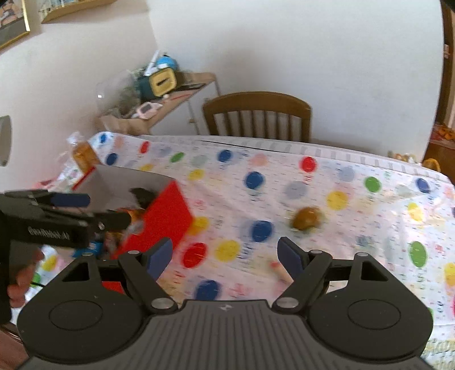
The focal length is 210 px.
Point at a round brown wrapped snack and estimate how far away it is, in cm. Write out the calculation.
Pixel: (307, 218)
Endpoints: (302, 207), (309, 229)
Span in the image = sqrt((309 - 302)^2 + (229 - 207)^2) = 23 px
Physical span: about 3.8 cm
Distance = focal length * physical span / span in the image = 210 * 3.8 / 23 = 34.7 cm
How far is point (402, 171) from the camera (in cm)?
37.0
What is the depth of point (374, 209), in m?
0.33
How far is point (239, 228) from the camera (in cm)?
37.1
